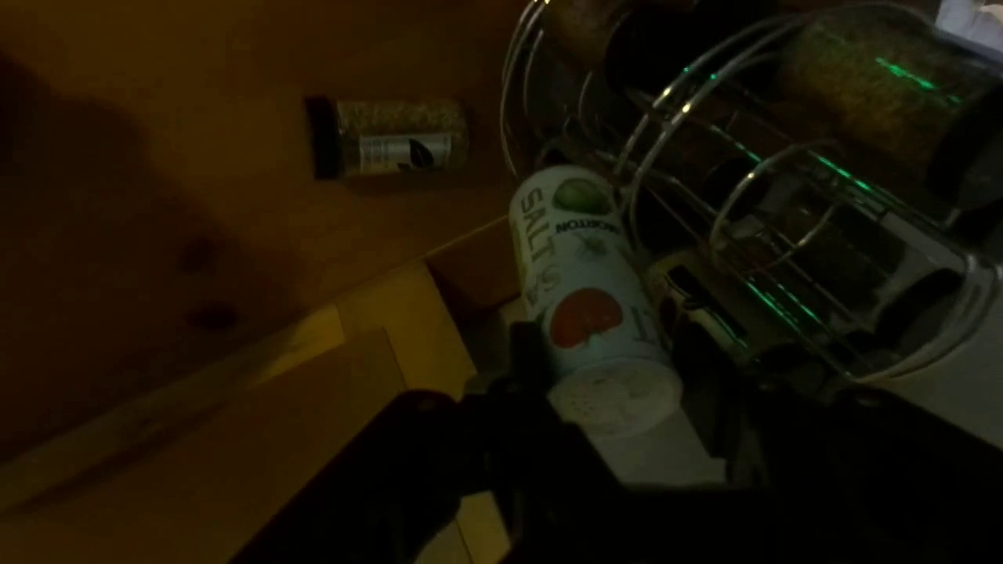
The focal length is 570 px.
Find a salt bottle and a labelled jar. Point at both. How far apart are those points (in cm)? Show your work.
Salt bottle: pixel (575, 242), depth ~ 17.7 cm
Labelled jar: pixel (403, 137), depth ~ 32.1 cm
Difference across the image ~ 10.5 cm
Depth difference = 32.1 - 17.7 = 14.4 cm
Straight-line distance = sqrt(difference across the image**2 + depth difference**2) = sqrt(10.5**2 + 14.4**2) = 17.8 cm
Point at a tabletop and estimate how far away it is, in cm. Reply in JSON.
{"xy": [259, 211], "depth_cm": 36.1}
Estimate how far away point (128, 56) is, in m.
0.28
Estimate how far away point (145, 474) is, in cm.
38.0
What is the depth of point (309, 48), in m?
0.31
